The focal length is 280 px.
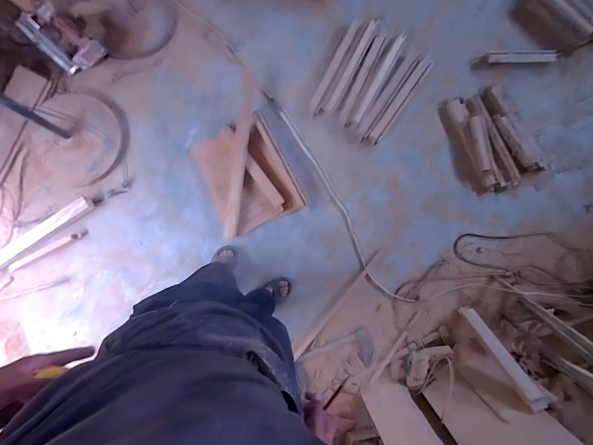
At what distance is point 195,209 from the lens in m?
1.328

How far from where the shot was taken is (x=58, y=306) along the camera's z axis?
53.68 inches

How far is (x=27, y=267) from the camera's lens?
133.3cm

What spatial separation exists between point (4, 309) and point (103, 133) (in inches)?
38.68

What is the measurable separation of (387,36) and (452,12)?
1.059 feet

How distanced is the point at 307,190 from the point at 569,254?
1.273 m

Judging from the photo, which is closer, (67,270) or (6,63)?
(67,270)

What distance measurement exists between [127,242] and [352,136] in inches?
47.16

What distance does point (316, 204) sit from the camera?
1.350 meters

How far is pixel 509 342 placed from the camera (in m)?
1.395

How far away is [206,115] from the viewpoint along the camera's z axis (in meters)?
1.364

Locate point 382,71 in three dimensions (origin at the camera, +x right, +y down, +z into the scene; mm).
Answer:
(413, -727, 1347)

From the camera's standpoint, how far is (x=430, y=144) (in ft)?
4.460

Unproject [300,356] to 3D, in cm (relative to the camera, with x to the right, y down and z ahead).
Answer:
(1.9, 62.5, 130.7)

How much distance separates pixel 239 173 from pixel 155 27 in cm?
80.8

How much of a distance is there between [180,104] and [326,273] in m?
1.086

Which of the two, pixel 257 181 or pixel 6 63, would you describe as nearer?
pixel 257 181

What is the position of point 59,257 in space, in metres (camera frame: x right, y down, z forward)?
(-1.111, 0.164, 1.314)

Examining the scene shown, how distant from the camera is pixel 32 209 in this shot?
134.6cm

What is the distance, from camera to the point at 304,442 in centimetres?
27.9
